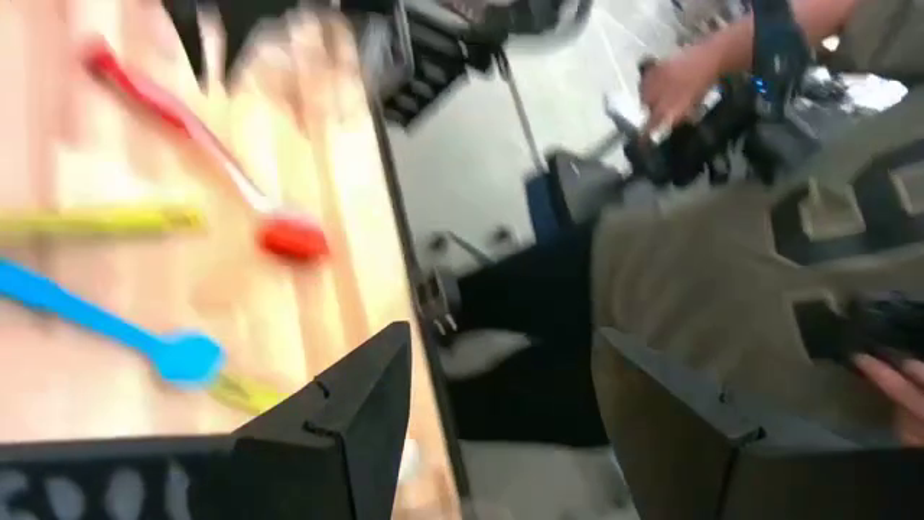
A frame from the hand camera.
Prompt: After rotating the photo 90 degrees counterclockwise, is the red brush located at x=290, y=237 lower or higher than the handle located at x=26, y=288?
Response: higher

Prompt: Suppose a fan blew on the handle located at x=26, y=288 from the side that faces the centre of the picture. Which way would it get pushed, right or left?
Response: left

